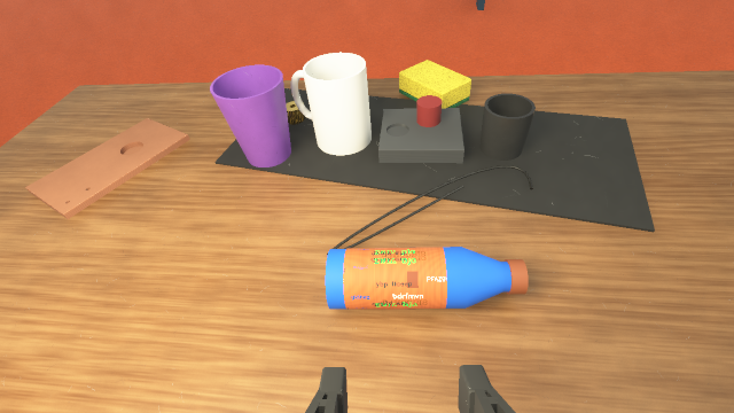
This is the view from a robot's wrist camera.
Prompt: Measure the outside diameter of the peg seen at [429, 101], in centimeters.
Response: 3.2

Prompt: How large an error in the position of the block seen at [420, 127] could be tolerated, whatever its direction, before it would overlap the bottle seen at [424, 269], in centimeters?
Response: 16.2

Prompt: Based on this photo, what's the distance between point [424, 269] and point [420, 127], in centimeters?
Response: 24.9

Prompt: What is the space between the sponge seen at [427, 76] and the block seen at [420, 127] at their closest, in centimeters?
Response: 1.5

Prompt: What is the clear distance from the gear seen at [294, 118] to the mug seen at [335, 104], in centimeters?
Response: 1.8

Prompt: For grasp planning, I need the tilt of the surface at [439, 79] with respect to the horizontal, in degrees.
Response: 0

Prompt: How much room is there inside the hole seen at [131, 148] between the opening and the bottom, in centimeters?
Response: 0.8

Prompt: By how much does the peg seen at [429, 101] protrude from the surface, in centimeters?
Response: 2.9

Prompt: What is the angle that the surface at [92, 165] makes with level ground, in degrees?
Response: 0

